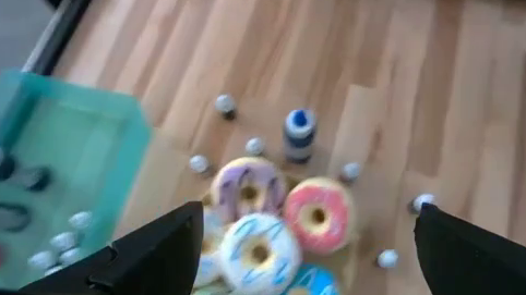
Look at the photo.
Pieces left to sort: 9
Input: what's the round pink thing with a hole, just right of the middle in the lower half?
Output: It's a donut with pink icing, probably a toy.
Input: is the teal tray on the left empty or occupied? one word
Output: Occupied
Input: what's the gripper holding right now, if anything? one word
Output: Nothing
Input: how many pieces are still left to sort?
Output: There are 9 pieces left to sort.
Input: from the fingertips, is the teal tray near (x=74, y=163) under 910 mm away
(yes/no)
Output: yes
